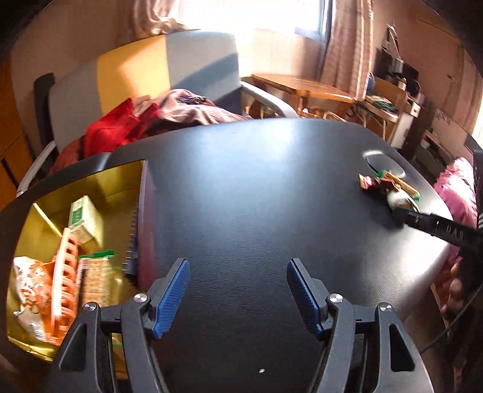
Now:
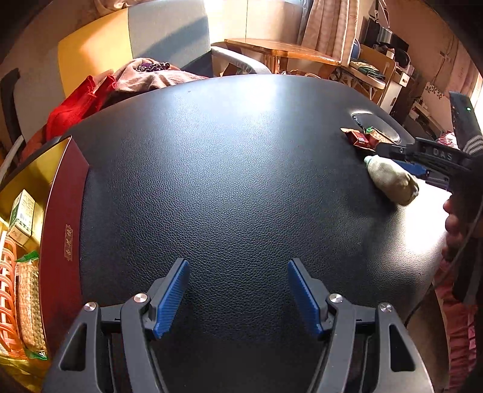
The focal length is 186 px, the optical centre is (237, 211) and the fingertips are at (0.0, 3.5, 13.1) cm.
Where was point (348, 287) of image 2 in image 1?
[350, 292]
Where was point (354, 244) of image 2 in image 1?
[359, 257]
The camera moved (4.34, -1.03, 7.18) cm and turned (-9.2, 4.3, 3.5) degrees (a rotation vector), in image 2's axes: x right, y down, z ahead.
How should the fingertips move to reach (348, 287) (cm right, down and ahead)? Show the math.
Match in image 1: (350, 292)
Lens distortion: too large to triangulate
Depth by eye ≈ 12.9 cm
Right of the camera ≈ 9.4 cm
Down from the camera ≈ 6.5 cm
Offset = (right, down, depth) - fingertips = (9.4, 6.5, 12.9) - (0.0, 3.5, 13.1) = (9.4, 3.0, -0.2) cm
Between the fingers? no
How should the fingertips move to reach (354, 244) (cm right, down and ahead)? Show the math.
Match in image 1: (359, 257)
Lens distortion: too large to triangulate
Depth by eye ≈ 15.0 cm
Right of the camera ≈ 11.1 cm
Down from the camera ≈ 3.2 cm
Offset = (right, down, depth) - fingertips = (11.1, 3.2, 15.0) - (0.0, 3.5, 13.1) = (11.1, -0.3, 1.9) cm
Between the fingers? no
